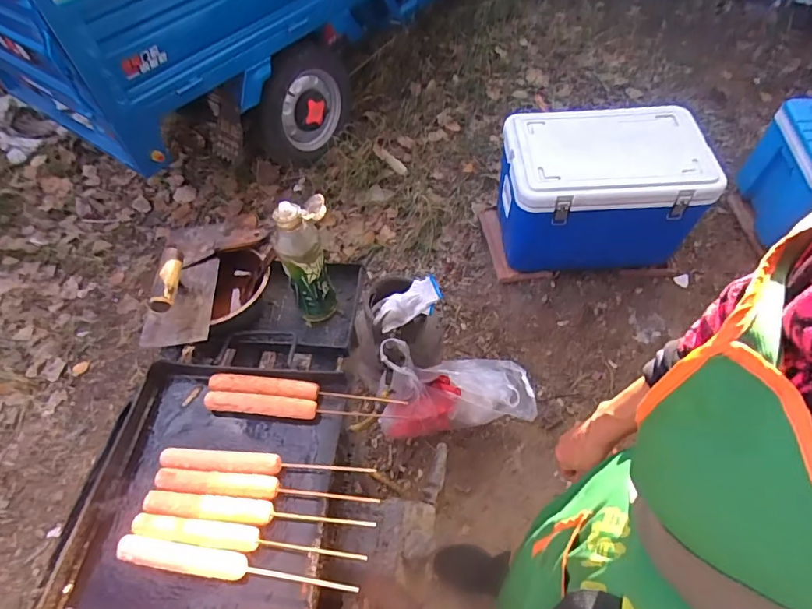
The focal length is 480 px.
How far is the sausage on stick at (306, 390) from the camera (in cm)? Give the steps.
Endpoints: (208, 383), (405, 401)
Physical size ≈ 28.8 cm
Size in the image = √((405 - 208)² + (401 - 383)²) = 198 px
Distance from the camera = focal length · physical size / size in the image = 480 · 28.8 / 198 = 69.8 cm
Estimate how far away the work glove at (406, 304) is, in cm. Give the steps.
Endpoints: (372, 319), (440, 290)
Physical size ≈ 18.1 cm
Size in the image = √((440 - 372)² + (319 - 290)²) = 74 px
Distance from the camera = focal length · physical size / size in the image = 480 · 18.1 / 74 = 117.4 cm
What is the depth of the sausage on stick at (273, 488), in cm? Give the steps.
Endpoints: (154, 482), (379, 499)
Physical size ≈ 29.4 cm
Size in the image = √((379 - 154)² + (499 - 482)²) = 226 px
Distance from the camera = focal length · physical size / size in the image = 480 · 29.4 / 226 = 62.4 cm
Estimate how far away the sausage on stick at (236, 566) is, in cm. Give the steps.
Endpoints: (117, 547), (357, 589)
Physical size ≈ 28.7 cm
Size in the image = √((357 - 117)² + (589 - 547)²) = 244 px
Distance from the camera = focal length · physical size / size in the image = 480 · 28.7 / 244 = 56.5 cm
